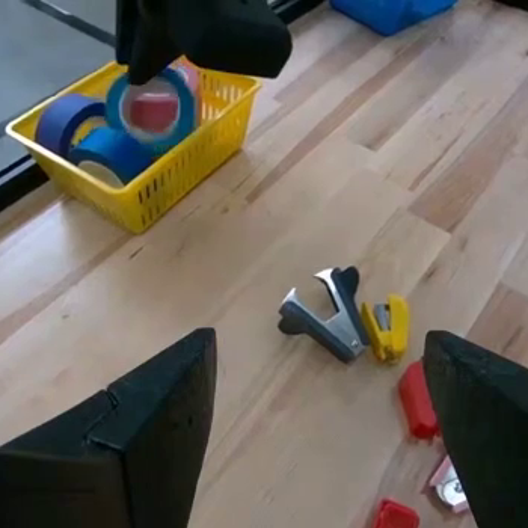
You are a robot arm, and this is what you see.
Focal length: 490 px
Is the blue roll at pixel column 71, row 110 lost if only the right half of the frame is kept?
(A) no
(B) yes
B

Imagine arms parked at each side of the frame. Which arm, left or right, would need to stretch more to reach the blue roll?
(A) left
(B) right
B

